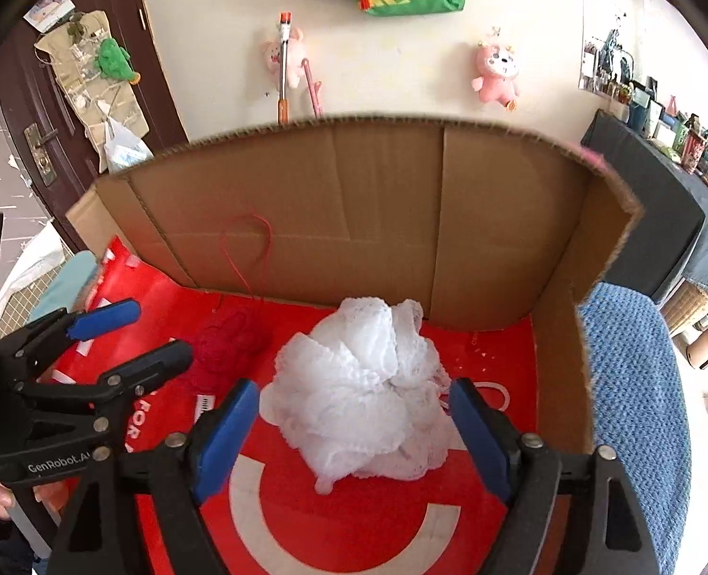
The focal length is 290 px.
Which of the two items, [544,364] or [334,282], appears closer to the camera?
[544,364]

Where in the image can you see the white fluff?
(365, 397)

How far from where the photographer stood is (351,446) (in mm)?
107

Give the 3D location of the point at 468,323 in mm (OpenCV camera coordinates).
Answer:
(77, 24, 184)

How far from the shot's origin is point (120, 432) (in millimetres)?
69

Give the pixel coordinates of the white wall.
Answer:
(399, 60)

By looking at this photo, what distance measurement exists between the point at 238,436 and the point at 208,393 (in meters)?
0.105

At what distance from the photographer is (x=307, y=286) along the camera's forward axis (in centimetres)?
20.3

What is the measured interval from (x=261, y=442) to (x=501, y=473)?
0.476 feet

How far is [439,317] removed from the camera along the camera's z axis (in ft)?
0.614

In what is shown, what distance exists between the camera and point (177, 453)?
0.060 m

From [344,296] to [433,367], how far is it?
8.7 centimetres

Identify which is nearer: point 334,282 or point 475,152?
point 475,152

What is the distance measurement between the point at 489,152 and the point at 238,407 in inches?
5.33

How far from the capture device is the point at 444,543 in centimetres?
10.6

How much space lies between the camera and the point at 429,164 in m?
0.112

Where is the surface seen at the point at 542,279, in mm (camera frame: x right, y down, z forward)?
(104, -6, 137)

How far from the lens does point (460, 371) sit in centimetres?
17.3

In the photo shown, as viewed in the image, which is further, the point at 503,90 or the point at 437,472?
the point at 503,90
